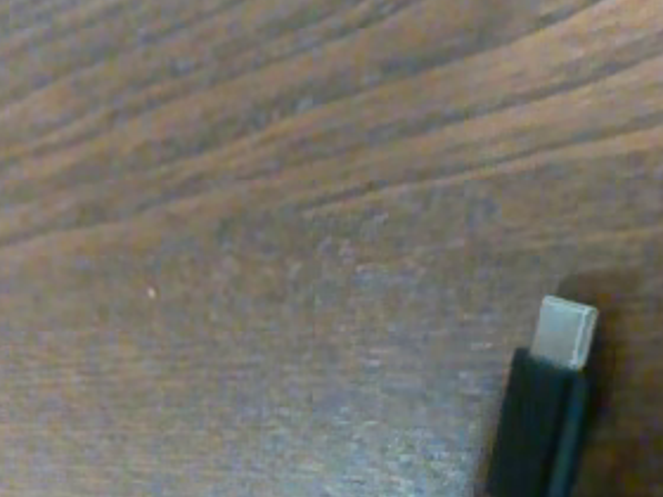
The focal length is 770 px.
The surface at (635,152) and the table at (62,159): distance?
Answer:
10.8cm.
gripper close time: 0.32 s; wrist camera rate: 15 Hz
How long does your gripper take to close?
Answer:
My gripper takes 0.32 s to close.
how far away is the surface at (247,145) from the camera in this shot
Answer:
12.4cm.
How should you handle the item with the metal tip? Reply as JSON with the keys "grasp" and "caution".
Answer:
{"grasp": "hold it by the black body", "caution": "avoid squeezing or bending the metal tip"}
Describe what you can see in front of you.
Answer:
I see a brown wooden surface with darker grain lines running across it. In the lower right there is a black object with a silvery metal tip, which looks like a USB connector, and it is cut off by the bottom edge of the view. The rest of the surface is mostly bare.
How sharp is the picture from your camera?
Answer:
Blurry and low in detail
